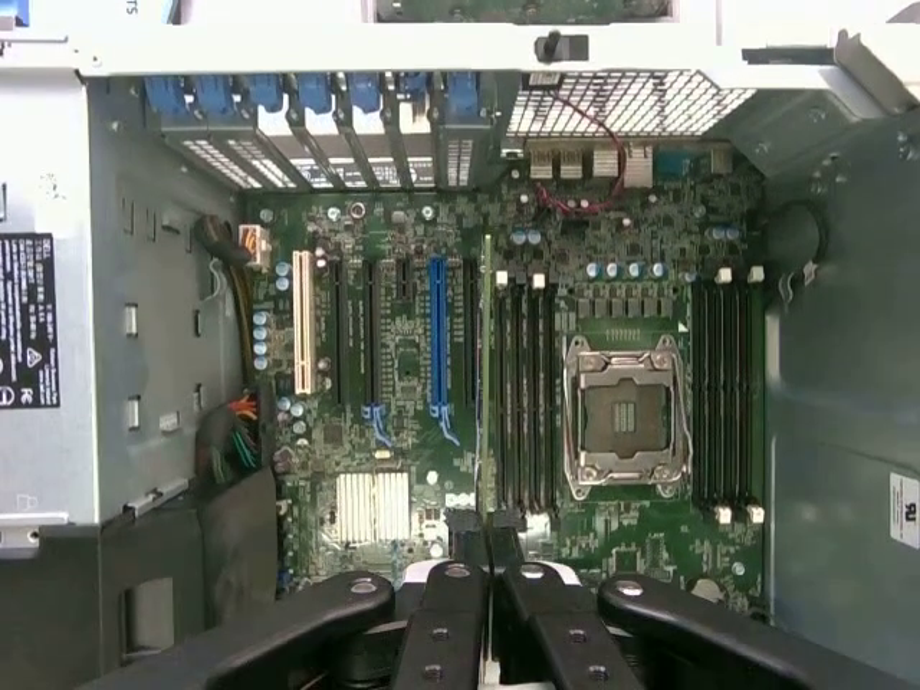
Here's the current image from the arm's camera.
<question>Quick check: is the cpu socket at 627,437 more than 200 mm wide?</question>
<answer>Nope.</answer>
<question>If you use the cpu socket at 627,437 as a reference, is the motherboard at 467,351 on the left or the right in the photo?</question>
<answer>left</answer>
